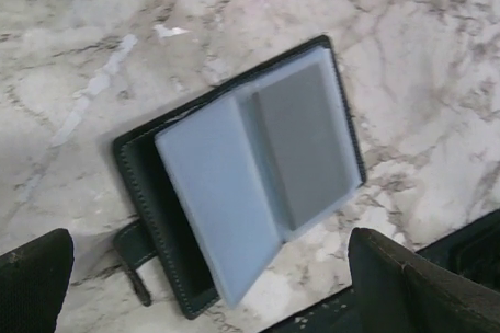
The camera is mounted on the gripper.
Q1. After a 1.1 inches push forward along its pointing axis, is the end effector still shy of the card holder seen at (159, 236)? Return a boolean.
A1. True

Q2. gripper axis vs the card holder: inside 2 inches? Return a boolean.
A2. False

